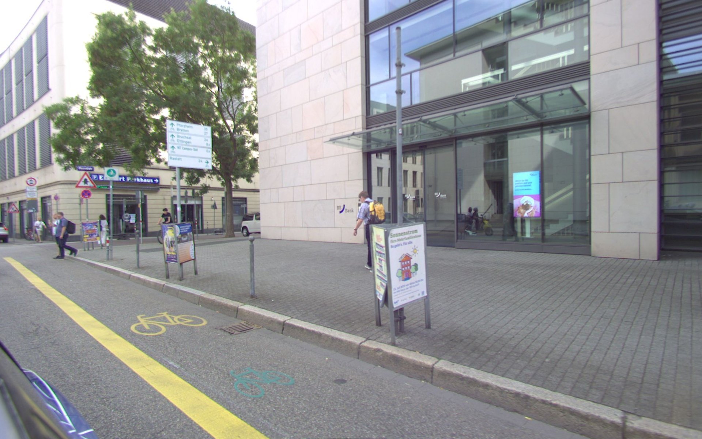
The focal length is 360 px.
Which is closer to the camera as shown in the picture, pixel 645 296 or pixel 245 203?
pixel 645 296

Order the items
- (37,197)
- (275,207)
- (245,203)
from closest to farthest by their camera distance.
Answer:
(275,207) → (37,197) → (245,203)

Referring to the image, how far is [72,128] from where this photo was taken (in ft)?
60.7

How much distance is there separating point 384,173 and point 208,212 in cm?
2498

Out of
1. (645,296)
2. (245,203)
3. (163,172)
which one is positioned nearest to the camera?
(645,296)

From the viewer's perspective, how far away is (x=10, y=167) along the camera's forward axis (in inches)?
1425

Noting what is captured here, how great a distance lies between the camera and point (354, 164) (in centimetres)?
1378

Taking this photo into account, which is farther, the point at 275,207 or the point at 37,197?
the point at 37,197

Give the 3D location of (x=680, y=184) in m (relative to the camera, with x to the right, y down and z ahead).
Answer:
(8.02, -0.78, 8.73)

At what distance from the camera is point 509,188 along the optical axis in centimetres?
2691

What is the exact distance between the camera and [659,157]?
7789 mm

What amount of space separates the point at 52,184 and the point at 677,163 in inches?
1417

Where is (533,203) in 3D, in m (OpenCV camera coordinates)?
(13.34, -1.03, 25.81)

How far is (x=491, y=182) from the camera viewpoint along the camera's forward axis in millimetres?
29152

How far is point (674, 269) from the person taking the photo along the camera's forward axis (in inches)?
268

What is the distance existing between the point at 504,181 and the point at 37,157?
3827 centimetres

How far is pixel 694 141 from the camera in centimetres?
804

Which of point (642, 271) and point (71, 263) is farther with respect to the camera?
point (71, 263)

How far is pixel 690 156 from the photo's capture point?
26.9 feet

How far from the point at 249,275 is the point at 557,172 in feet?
77.6

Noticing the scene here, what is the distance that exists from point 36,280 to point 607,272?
43.5 feet

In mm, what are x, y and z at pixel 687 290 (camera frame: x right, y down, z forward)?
(5036, 1036, 5366)

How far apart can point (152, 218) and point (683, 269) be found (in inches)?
1290
